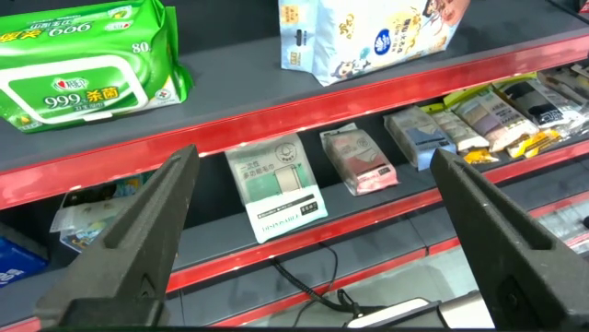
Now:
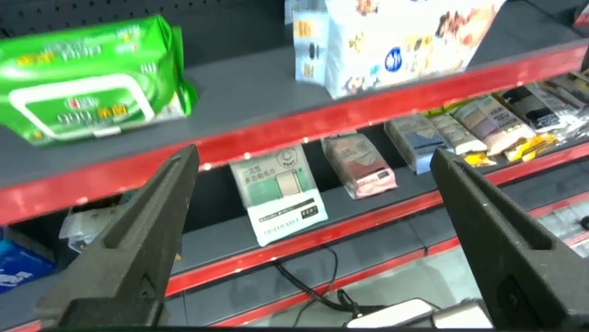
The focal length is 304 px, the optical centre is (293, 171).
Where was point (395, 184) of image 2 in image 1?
[396, 181]
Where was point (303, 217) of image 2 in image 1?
[302, 213]
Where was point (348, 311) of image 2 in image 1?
[348, 311]
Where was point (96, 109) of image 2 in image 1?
[85, 92]
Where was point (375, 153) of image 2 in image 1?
[376, 149]
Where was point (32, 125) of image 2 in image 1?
[18, 108]
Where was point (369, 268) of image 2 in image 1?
[370, 268]
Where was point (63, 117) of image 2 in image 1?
[51, 100]
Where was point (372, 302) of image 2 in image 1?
[372, 302]
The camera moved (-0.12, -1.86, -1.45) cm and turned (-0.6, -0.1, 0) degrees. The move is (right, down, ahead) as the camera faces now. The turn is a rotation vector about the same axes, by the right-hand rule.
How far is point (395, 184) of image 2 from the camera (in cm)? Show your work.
In image 1: (396, 181)
Lens distortion: small
With the camera's turn undone = (396, 181) rotated by (0.6, 0.1, 0) degrees = (397, 178)
Parallax in y = 178 - 184 = -6 px, too small to triangulate
Estimated depth ~ 80.8 cm
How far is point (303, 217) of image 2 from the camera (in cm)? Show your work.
In image 1: (302, 213)
Lens distortion: small
With the camera's turn undone = (302, 213) rotated by (0.6, 0.1, 0) degrees = (303, 210)
Parallax in y = 210 - 217 = -7 px, too small to triangulate
Estimated depth ~ 73.6 cm
